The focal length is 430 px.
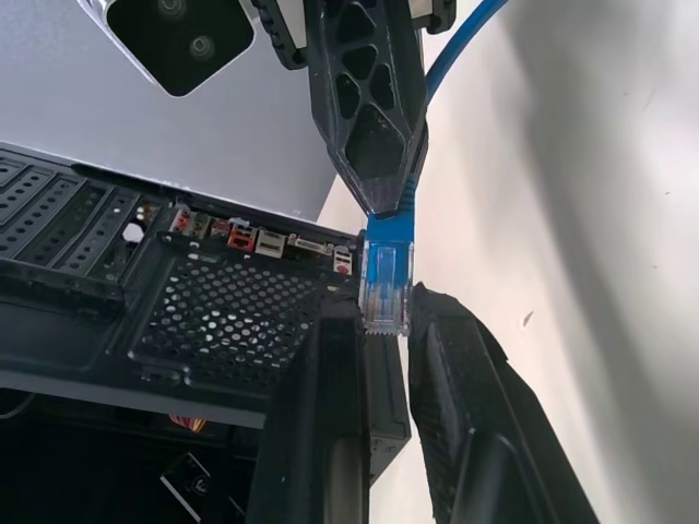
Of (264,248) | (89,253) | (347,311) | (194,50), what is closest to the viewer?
(347,311)

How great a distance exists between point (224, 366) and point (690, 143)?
0.217 m

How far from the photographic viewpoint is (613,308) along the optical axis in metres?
0.132

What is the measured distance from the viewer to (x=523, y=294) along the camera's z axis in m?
0.174

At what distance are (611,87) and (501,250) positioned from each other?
76 millimetres

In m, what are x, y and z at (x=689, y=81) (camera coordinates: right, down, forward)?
(0.100, -0.054, 0.124)

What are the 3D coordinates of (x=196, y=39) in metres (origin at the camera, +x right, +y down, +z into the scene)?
(-0.049, -0.072, 0.137)

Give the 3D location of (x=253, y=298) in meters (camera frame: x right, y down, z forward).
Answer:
(-0.061, 0.022, 0.275)

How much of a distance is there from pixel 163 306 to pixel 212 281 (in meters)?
0.036

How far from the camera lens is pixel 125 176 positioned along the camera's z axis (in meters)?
0.323

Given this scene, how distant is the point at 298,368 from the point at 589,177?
0.136m

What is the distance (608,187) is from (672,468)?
0.087m

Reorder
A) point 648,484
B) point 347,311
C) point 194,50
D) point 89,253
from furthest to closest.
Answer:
point 89,253, point 194,50, point 648,484, point 347,311

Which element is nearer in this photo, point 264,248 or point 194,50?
point 194,50

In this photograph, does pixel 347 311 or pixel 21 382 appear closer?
pixel 347 311

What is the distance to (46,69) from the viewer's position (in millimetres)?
628

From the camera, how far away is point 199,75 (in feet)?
0.480

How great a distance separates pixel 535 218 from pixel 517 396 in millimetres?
130

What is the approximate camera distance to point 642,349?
0.395 feet

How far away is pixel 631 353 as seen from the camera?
0.124 metres

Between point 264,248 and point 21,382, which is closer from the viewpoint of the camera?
point 21,382

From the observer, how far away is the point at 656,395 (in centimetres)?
11.4

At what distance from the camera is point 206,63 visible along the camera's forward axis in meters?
0.147
